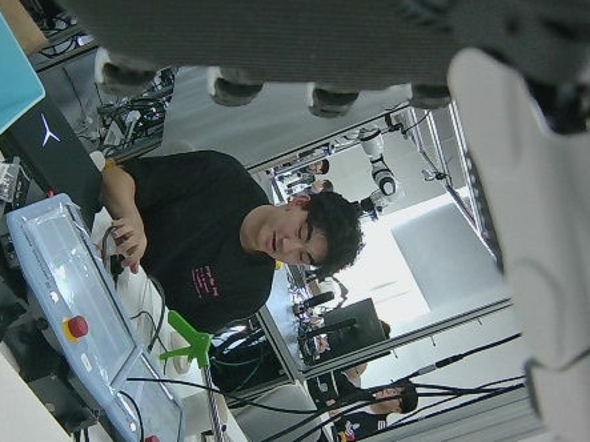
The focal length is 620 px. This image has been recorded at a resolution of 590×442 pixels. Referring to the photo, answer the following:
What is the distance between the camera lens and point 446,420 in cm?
79.1

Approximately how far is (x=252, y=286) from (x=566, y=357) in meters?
1.574

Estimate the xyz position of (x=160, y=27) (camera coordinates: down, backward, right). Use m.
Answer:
(-0.028, -0.087, -0.019)

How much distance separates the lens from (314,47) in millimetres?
90

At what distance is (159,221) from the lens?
1.562 meters

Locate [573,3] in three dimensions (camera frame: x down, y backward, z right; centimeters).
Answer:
(-2.4, -6.8, 3.0)

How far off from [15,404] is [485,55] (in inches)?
28.42

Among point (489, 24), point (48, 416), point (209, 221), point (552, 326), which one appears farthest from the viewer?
point (209, 221)

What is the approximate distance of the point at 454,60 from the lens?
3.44 inches

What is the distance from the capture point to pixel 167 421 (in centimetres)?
116.8

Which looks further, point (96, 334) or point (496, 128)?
point (96, 334)

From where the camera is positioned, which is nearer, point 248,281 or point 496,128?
point 496,128

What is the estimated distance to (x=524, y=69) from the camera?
79mm

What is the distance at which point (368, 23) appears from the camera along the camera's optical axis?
8.6 cm

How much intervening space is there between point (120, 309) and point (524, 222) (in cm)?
98.0

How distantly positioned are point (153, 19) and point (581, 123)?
0.194 feet

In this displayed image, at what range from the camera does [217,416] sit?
50.13 inches

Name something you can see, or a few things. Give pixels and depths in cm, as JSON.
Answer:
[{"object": "black shirt", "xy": [211, 245], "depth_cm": 159.0}]
